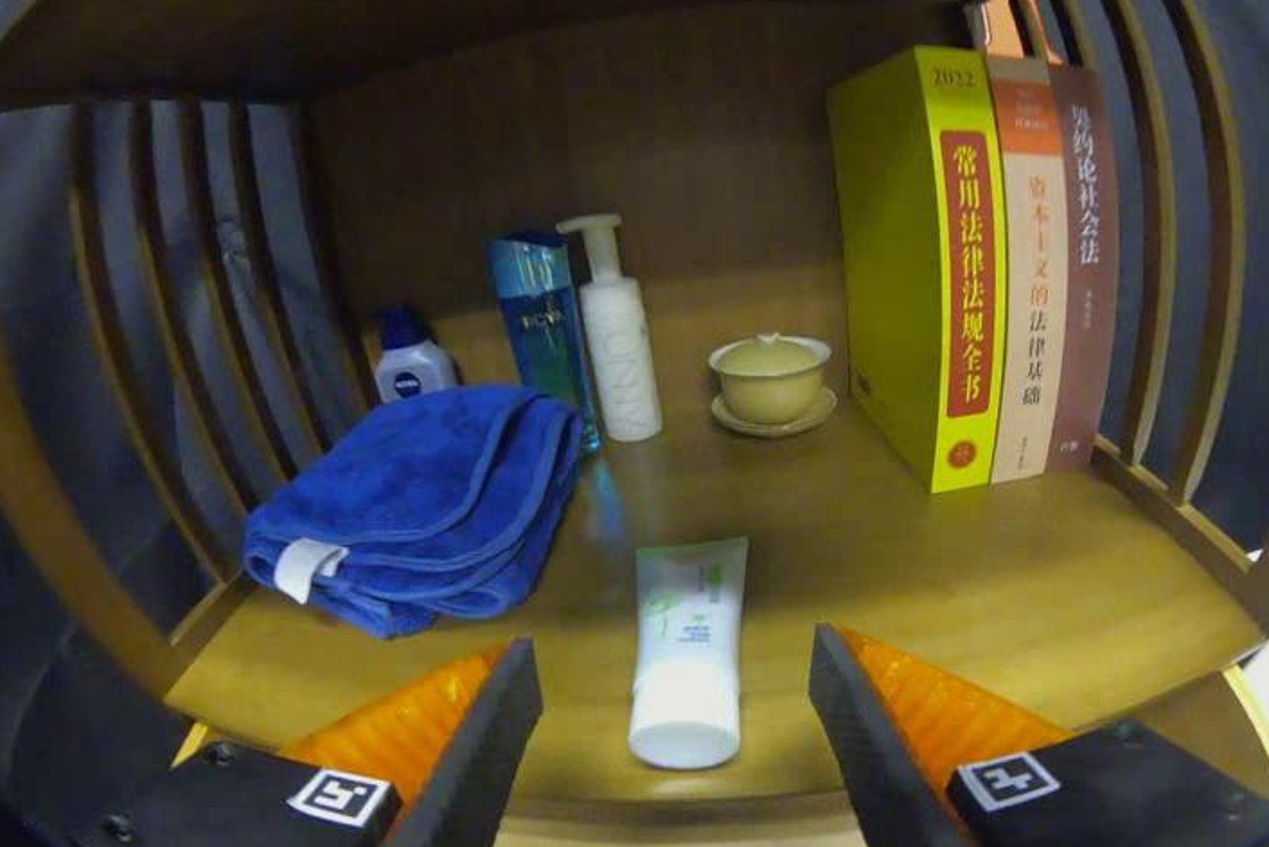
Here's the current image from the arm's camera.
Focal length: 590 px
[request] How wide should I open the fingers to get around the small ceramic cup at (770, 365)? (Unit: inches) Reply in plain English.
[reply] roughly 2.8 inches
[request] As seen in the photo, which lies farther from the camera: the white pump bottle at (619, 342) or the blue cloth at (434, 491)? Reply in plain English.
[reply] The white pump bottle, I'd say.
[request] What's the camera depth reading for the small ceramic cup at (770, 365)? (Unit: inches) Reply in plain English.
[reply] That's 15.2 inches.
